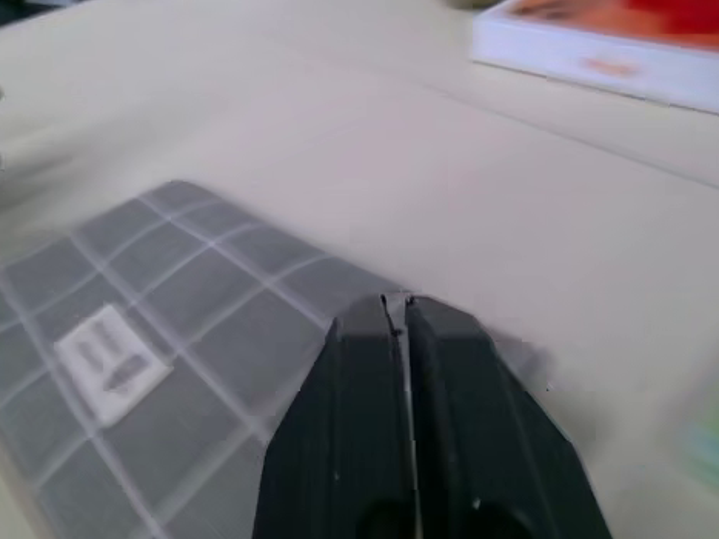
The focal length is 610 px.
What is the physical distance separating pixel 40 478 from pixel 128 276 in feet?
0.297

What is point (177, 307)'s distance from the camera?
0.734ft

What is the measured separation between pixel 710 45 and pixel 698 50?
0.010 metres

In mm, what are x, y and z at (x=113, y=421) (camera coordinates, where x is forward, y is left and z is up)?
(189, 78, -48)

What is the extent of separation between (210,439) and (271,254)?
8.6 centimetres

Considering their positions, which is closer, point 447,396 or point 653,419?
point 447,396

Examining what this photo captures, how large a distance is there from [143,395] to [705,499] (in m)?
0.162

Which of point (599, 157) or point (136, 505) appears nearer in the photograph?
point (136, 505)

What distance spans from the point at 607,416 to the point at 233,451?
0.108 metres

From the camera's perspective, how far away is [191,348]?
0.206 meters

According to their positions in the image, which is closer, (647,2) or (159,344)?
(159,344)

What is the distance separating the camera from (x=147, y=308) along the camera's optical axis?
22.6cm

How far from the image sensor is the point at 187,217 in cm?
27.4

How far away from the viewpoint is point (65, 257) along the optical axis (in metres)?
0.261

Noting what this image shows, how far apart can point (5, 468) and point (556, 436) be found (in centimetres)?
17.7

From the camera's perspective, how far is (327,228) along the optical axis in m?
0.262

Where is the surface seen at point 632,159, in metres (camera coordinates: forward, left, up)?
(0.288, -0.128, 0.052)

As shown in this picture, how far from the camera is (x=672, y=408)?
0.174 m

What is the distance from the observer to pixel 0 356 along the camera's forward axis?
0.218 metres

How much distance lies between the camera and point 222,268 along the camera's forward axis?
0.785 feet

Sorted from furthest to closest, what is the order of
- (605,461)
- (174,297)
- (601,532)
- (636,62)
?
(636,62) > (174,297) > (605,461) > (601,532)

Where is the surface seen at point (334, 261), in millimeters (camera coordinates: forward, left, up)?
(238, 10, 3)

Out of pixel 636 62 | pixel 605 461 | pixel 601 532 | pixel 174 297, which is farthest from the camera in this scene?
pixel 636 62
